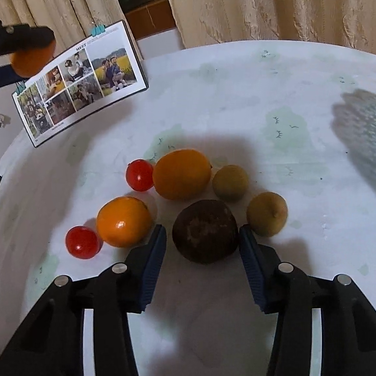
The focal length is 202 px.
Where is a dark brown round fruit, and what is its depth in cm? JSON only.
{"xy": [205, 235], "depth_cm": 10.8}
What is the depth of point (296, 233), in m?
0.116
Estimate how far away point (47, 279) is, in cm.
13.3
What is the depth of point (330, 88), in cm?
20.4
